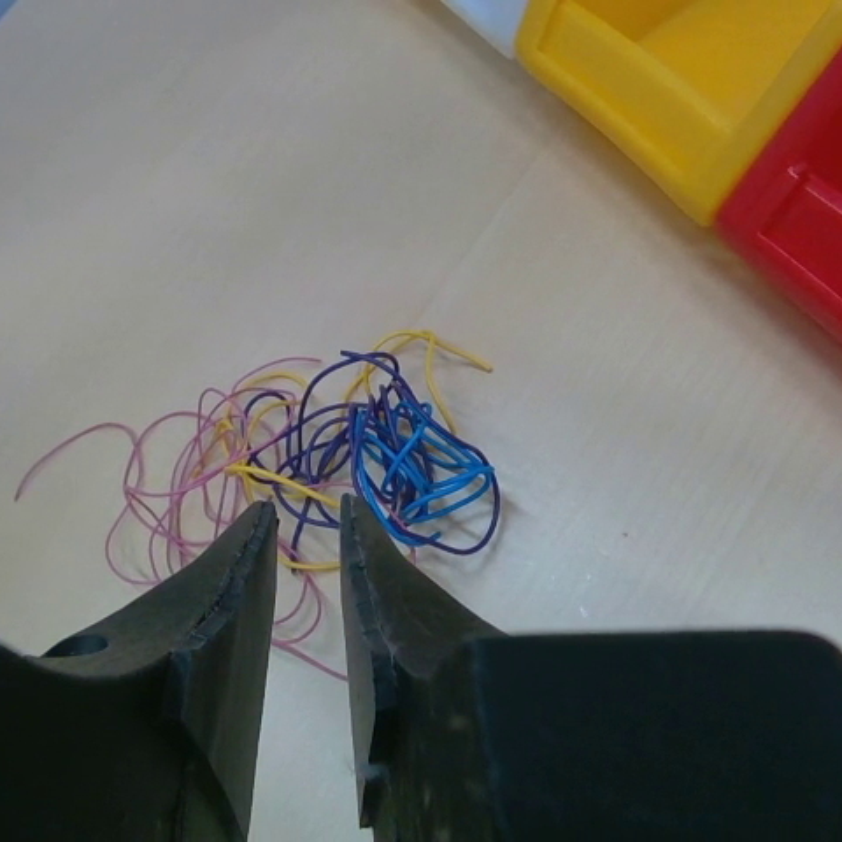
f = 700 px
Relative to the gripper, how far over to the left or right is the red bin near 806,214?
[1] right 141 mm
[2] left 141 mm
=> 1
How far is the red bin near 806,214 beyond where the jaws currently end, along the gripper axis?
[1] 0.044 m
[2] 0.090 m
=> 2
